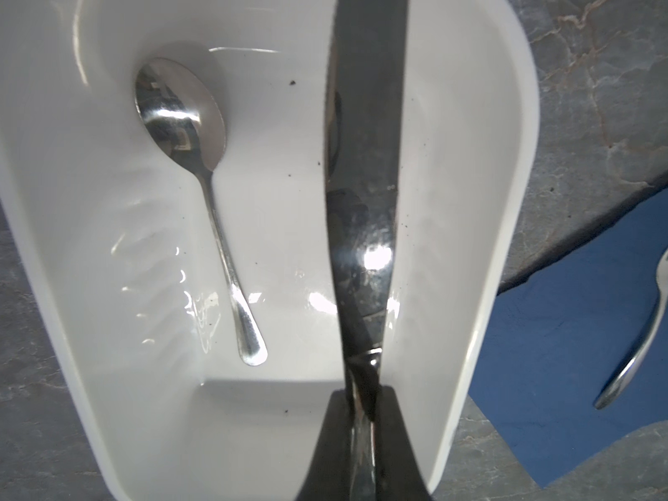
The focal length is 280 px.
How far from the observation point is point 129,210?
153 mm

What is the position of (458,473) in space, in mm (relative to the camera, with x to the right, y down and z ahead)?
(114, 190, 251)

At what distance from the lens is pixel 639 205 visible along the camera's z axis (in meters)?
0.15

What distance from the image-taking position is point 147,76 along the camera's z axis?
12.2 cm

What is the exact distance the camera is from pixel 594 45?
0.423 ft

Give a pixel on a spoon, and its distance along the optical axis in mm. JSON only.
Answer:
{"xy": [187, 134], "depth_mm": 134}

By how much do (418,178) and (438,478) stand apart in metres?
0.15

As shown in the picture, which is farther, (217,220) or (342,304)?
(217,220)

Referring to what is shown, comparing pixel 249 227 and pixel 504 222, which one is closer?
pixel 504 222

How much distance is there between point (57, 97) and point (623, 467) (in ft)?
1.57

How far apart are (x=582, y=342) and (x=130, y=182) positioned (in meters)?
0.30

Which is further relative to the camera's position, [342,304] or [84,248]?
[84,248]

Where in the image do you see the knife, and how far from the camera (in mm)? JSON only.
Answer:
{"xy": [363, 217], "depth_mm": 61}

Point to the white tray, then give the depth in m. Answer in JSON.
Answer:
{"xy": [492, 260], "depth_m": 0.100}

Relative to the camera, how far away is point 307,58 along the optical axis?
131 millimetres

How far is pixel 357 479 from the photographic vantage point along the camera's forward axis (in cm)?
7.6

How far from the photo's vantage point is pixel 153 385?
17.2 centimetres

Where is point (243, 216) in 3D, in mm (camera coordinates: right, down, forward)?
(-49, -18, 160)

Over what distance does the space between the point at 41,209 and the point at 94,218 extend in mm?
30

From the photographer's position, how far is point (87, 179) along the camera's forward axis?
0.13 m

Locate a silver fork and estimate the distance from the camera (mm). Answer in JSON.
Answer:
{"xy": [661, 299], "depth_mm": 180}
